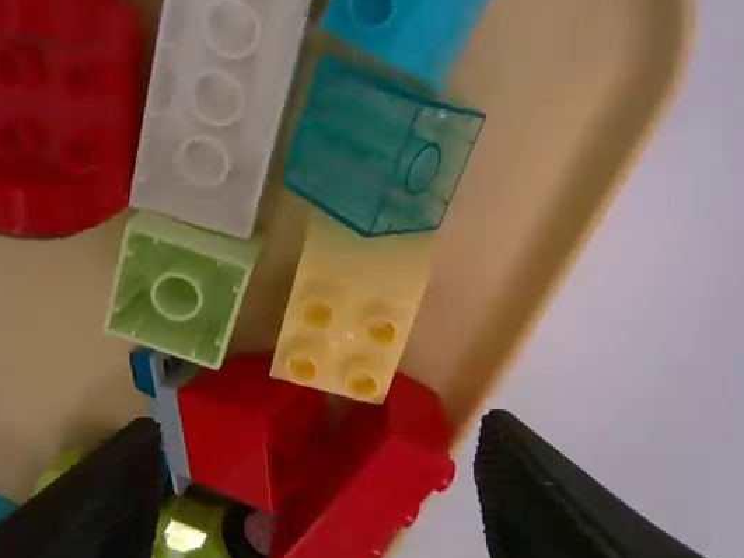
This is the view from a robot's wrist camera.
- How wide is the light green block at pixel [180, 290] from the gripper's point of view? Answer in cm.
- 3.2 centimetres
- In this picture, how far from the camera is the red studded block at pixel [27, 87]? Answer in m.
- 0.124 metres
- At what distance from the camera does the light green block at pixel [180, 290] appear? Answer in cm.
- 14.0 centimetres
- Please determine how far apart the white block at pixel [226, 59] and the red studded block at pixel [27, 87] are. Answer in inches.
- 1.8 inches
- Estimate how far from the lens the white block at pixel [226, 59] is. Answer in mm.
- 125 millimetres
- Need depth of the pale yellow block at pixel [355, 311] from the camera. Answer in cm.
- 14.1 centimetres
